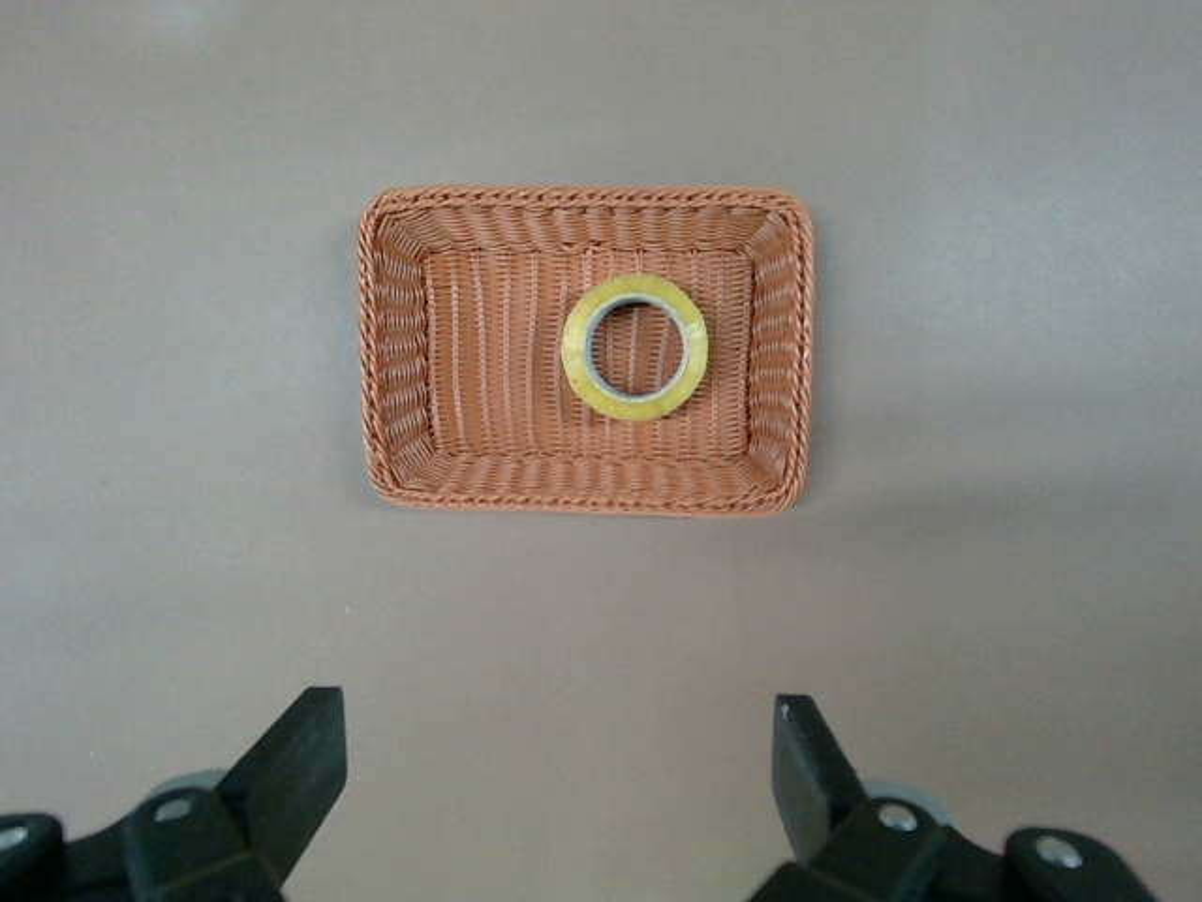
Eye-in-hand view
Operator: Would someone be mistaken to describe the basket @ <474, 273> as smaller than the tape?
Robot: yes
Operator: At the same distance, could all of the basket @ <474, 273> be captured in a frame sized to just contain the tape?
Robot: no
